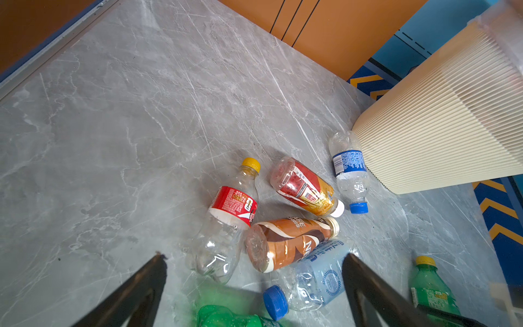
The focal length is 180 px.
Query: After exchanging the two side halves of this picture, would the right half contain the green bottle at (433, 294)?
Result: no
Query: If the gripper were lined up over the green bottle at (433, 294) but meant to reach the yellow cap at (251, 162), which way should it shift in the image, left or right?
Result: left
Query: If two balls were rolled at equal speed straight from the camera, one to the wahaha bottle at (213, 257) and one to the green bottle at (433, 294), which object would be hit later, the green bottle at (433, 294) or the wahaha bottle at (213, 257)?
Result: the green bottle
